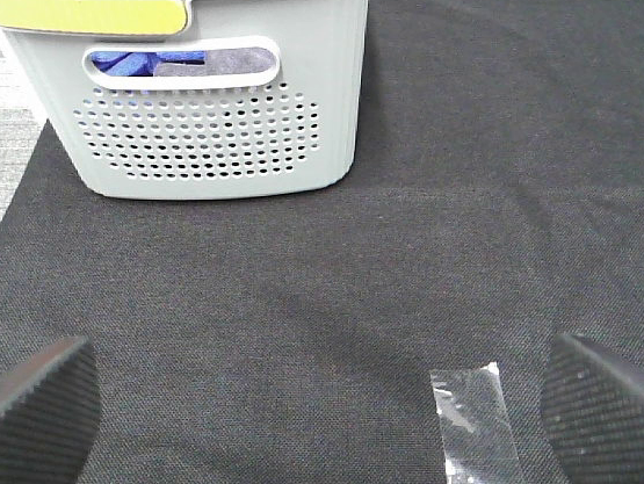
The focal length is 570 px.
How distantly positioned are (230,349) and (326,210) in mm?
138

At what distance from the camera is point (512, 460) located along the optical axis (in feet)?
1.124

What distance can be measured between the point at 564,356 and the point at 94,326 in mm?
353

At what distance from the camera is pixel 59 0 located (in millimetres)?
316

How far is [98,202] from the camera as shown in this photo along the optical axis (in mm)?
467

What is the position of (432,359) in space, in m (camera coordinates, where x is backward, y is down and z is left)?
(-0.382, 0.077, -0.073)

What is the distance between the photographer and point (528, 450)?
0.346 metres

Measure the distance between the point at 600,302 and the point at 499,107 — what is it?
0.212m

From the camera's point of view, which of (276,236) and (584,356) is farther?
(276,236)

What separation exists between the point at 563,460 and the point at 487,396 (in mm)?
262

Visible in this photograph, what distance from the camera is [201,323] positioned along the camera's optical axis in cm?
40.0

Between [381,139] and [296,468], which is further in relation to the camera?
[381,139]

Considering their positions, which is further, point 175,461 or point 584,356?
point 175,461

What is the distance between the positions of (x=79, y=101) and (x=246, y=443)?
24.6 cm

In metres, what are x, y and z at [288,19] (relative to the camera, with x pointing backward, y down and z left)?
(-0.340, -0.133, 0.020)

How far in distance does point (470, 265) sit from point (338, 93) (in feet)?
0.522

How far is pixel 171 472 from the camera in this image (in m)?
0.340

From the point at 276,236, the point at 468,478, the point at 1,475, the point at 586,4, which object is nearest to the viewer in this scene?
the point at 1,475

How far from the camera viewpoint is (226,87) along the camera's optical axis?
14.61 inches

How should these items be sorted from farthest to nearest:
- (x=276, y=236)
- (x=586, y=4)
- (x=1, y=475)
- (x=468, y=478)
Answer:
(x=586, y=4) > (x=276, y=236) > (x=468, y=478) > (x=1, y=475)

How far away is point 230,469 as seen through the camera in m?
0.341

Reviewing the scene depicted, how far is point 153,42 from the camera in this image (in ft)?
1.120

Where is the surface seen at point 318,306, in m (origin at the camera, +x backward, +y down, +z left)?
(-0.406, 0.046, 0.002)
